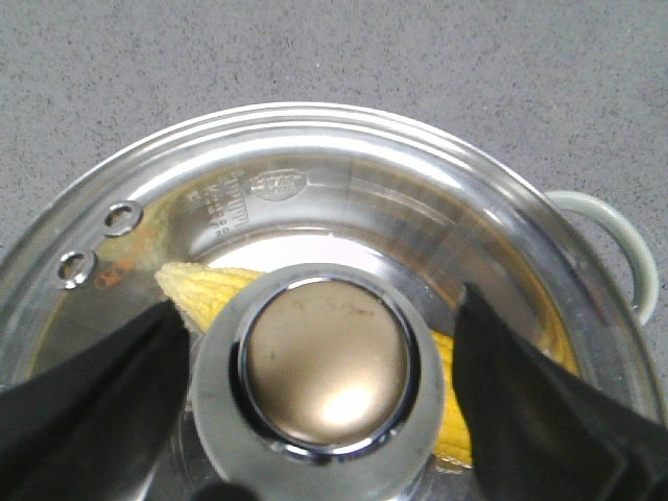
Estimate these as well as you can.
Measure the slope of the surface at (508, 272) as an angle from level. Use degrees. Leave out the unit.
69
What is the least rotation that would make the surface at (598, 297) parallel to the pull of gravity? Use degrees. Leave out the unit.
68
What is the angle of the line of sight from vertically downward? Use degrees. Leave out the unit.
23
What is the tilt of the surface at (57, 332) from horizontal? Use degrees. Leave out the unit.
63
